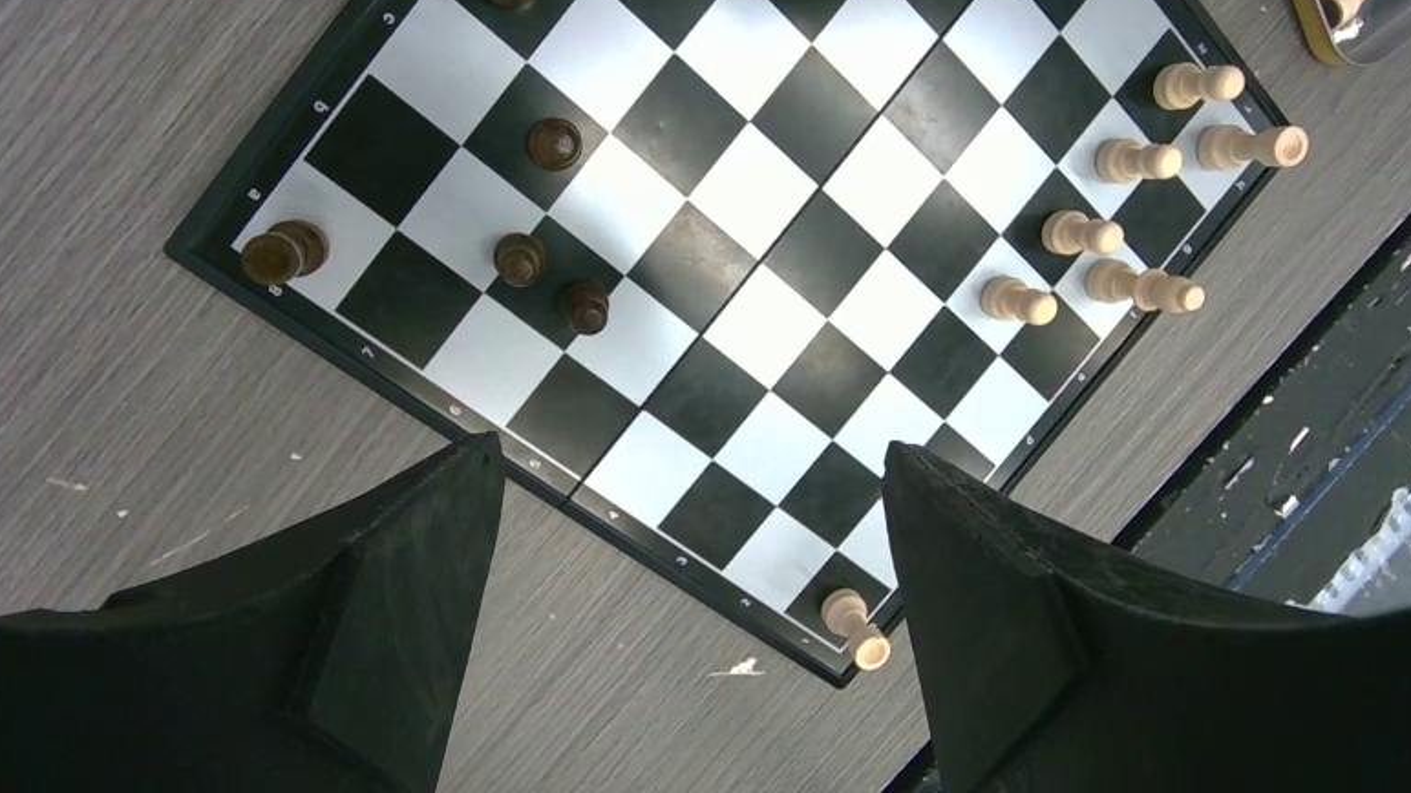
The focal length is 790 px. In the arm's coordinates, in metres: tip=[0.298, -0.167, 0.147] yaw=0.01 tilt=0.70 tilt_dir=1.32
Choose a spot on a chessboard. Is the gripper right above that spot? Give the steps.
Chessboard: at (841, 88)
Going straight down, the gripper lands at: (619, 342)
Offset right in the image: about 0.074 m
Offset up in the image: about 0.082 m
Image right, in the arm's axes = (cos(yaw), sin(yaw)) = (cos(0.01), sin(0.01)) = (1.000, 0.010)
Image up, in the arm's axes = (-sin(yaw), cos(yaw)) = (-0.010, 1.000)
Move = offset right * image right + offset up * image up = 0.074 * (1.000, 0.010) + 0.082 * (-0.010, 1.000) = (0.073, 0.083) m
Goal = tip + move = (0.298, -0.167) + (0.073, 0.083) = (0.371, -0.084) m
Distance to move = sqrt(0.073^2 + 0.083^2) = 0.111 m
Lined up (within 0.02 m)? 0.111 >= 0.02, so no
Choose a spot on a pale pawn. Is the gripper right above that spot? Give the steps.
Pale pawn: at (1077, 234)
Going straight down, the gripper lands at: (619, 342)
Offset right in the image: about 0.157 m
Offset up in the image: about 0.034 m
Image right, in the arm's axes = (cos(yaw), sin(yaw)) = (cos(0.01), sin(0.01)) = (1.000, 0.010)
Image up, in the arm's axes = (-sin(yaw), cos(yaw)) = (-0.010, 1.000)
Move = offset right * image right + offset up * image up = 0.157 * (1.000, 0.010) + 0.034 * (-0.010, 1.000) = (0.157, 0.036) m
Goal = tip + move = (0.298, -0.167) + (0.157, 0.036) = (0.455, -0.131) m
Distance to move = sqrt(0.157^2 + 0.036^2) = 0.161 m
Lined up (within 0.02 m)? 0.161 >= 0.02, so no
